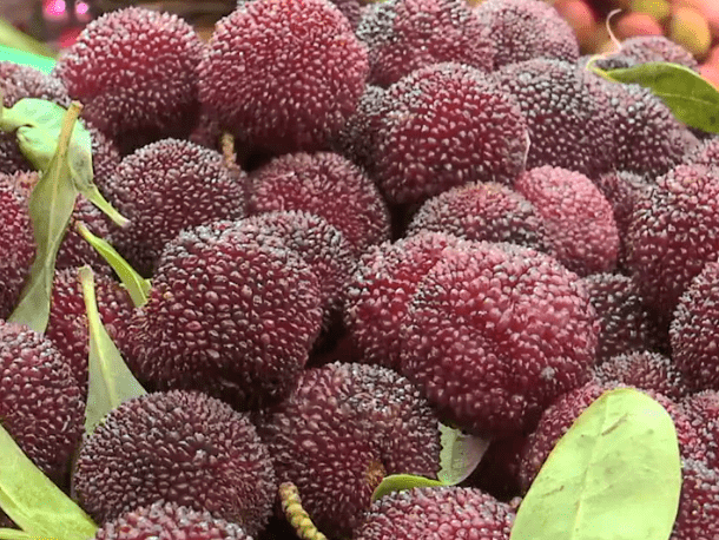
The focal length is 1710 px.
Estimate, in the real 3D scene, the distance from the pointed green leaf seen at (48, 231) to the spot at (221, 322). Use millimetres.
35 mm

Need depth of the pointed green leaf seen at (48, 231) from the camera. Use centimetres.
26.5 cm

